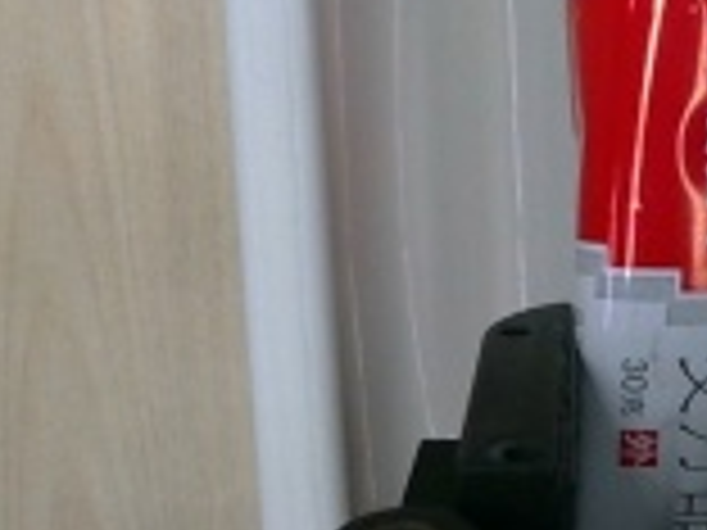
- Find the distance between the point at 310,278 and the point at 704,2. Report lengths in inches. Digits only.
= 5.6
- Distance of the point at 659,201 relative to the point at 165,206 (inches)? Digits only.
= 6.0
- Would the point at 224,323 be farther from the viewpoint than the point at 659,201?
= yep
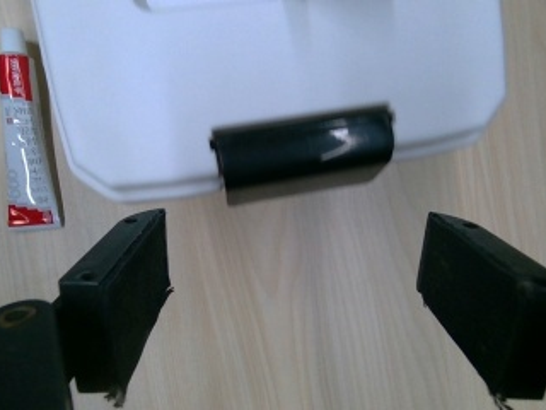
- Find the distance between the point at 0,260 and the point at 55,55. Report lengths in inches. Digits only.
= 7.9
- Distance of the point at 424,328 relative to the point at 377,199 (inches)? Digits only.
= 4.7
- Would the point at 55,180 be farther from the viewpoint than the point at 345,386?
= nope
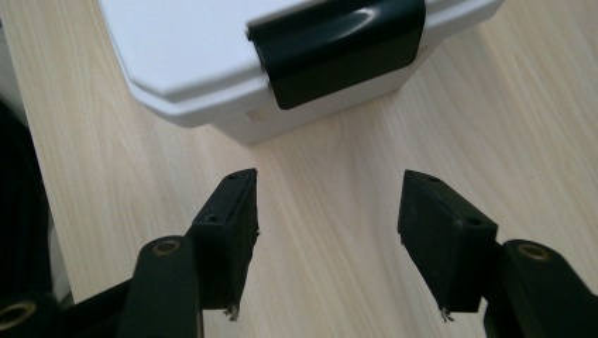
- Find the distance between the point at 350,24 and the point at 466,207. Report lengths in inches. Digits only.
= 3.1
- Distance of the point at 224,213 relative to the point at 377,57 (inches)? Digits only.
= 3.6
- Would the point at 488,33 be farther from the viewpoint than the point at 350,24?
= yep
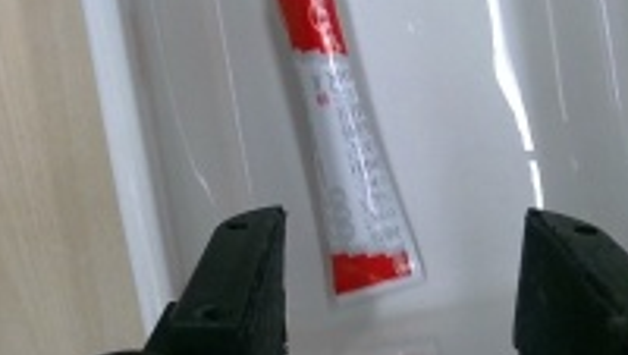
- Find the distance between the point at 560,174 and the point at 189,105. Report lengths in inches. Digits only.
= 5.9
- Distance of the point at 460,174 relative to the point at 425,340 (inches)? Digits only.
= 2.7
